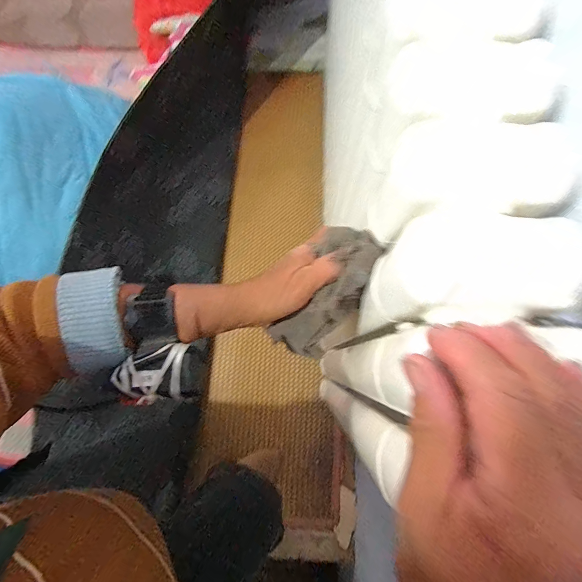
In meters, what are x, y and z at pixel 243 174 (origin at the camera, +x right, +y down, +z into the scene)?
(-0.162, -0.398, 1.040)

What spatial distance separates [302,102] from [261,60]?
0.196 m

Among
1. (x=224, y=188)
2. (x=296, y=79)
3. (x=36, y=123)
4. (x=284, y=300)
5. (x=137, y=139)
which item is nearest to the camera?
(x=284, y=300)

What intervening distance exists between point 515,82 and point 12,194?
0.897 m

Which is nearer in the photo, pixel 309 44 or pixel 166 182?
pixel 166 182

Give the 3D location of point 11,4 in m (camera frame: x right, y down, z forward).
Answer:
(-1.098, -1.127, 1.199)

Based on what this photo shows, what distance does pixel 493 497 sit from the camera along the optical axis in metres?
0.088

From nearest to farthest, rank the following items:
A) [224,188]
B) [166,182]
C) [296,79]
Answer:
[166,182]
[224,188]
[296,79]

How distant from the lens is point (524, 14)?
200mm

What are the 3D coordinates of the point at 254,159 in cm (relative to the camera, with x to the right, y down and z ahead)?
(-12.8, -45.6, 106.1)

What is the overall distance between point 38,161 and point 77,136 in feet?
0.378

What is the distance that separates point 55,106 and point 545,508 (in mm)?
1055

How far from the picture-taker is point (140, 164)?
0.844m

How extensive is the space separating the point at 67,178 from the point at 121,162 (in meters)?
0.133

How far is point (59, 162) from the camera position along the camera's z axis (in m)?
0.723

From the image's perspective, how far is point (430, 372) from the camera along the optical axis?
0.121 m

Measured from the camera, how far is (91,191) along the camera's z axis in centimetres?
77.4

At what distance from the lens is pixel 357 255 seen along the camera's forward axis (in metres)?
0.231

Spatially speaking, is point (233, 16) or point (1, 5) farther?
point (1, 5)

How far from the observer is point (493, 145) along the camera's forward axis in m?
0.178

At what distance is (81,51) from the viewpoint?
118.2 cm

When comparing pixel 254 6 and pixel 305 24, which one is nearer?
pixel 254 6

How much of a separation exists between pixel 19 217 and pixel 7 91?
29.0 centimetres
